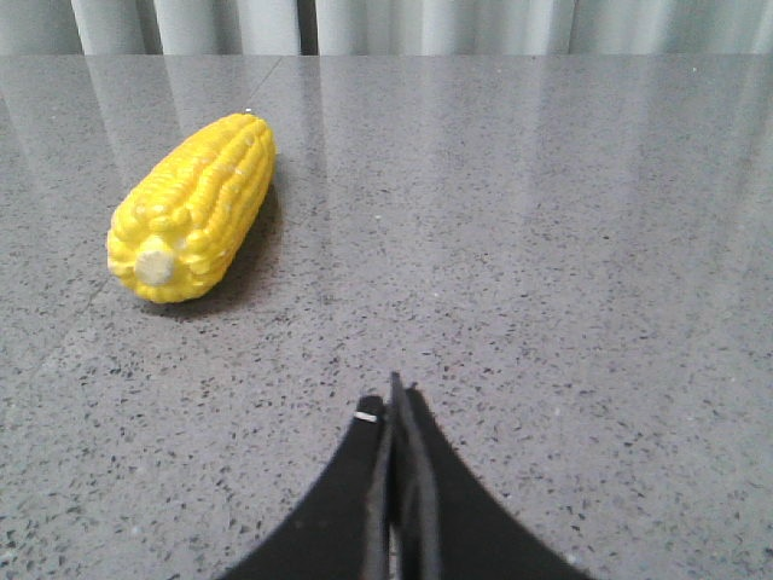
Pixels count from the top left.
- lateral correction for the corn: left
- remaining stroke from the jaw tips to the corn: 13.0 centimeters
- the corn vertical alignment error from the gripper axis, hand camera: 1.4 centimeters up
